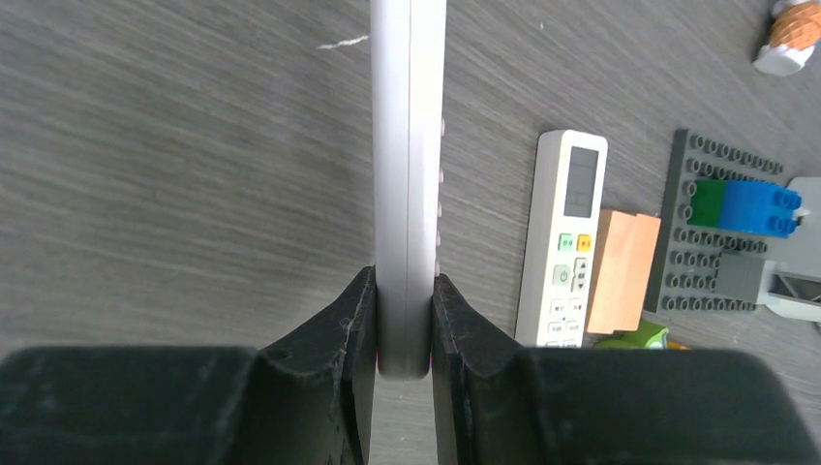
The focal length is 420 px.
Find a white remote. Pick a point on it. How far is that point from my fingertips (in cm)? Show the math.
Where the fingertips would meet: pixel (404, 281), depth ≈ 14.9 cm
White remote: pixel (571, 152), depth ≈ 22.3 cm
Ahead = object depth − fingertip depth = 22.3 − 14.9 = 7.4 cm
Right of the fingertips ≈ 8.8 cm
Down from the fingertips ≈ -6.0 cm
Distance = √(ahead² + right² + down²) = √(7.4² + 8.8² + (-6.0)²) = 13.0 cm
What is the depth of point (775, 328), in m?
0.387
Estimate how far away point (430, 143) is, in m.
0.109
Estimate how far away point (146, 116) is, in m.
0.152
